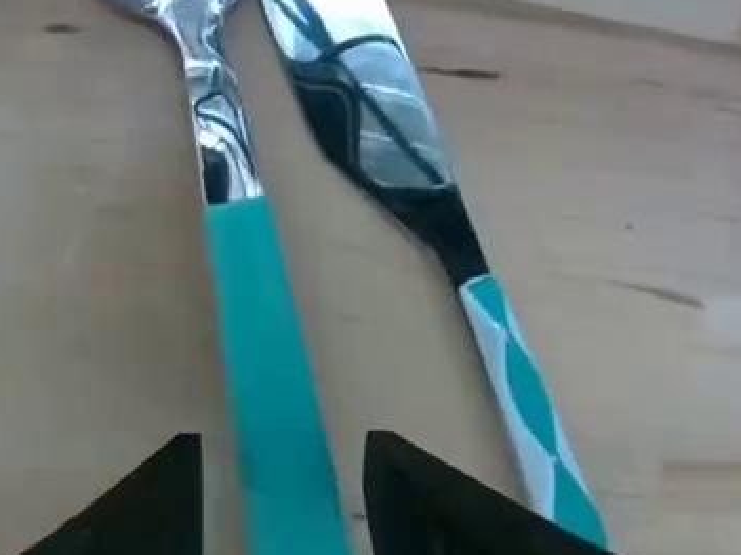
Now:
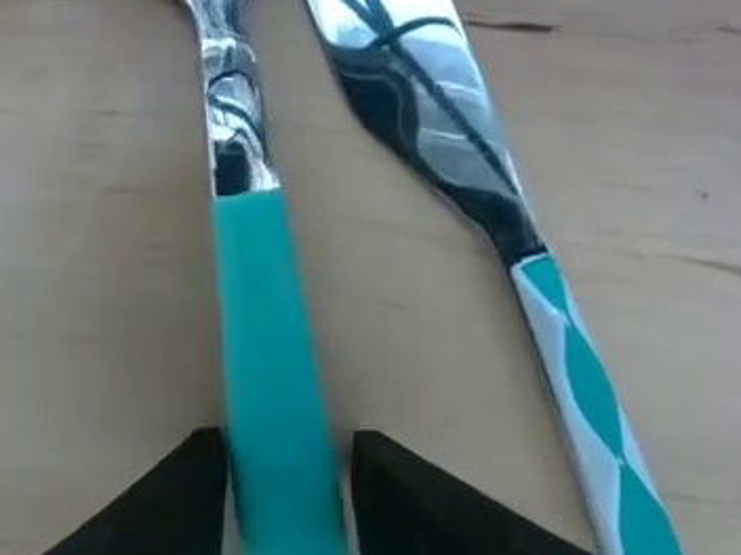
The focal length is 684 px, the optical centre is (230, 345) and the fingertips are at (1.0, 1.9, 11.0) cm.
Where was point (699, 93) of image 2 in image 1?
[623, 137]
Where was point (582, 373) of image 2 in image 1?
[521, 382]
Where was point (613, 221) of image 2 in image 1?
[549, 248]
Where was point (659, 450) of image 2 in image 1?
[589, 452]
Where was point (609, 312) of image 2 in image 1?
[545, 328]
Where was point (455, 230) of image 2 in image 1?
[407, 252]
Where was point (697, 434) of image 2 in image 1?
[622, 436]
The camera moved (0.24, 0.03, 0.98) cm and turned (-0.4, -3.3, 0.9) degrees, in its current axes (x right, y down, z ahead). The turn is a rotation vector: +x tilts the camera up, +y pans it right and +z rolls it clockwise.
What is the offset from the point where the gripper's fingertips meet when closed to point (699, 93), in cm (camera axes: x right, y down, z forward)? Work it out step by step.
In image 1: (623, 137)
Lens distortion: small, but there's too little parallax to triangulate reliably
Estimated depth ≈ 10.6 cm
Right of the camera ≈ 7.4 cm
Down from the camera ≈ -4.0 cm
From the fingertips = (right, down, depth) - fingertips = (7.4, -4.0, 10.6) - (1.0, 1.9, 11.0) = (6.4, -5.9, -0.4) cm
Between the fingers? no
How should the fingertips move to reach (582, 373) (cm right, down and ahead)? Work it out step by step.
In image 1: (521, 382)
Lens distortion: small, but there's too little parallax to triangulate reliably
Estimated depth ≈ 11.0 cm
Right of the camera = (x - centre x) × depth / focal length = (582 - 230) × 11.0 / 684 = 5.7 cm
Down from the camera = (y - centre y) × depth / focal length = (373 - 345) × 11.0 / 684 = 0.5 cm
From the fingertips = (right, down, depth) - fingertips = (5.7, 0.5, 11.0) - (1.0, 1.9, 11.0) = (4.7, -1.4, 0.0) cm
Between the fingers? maybe
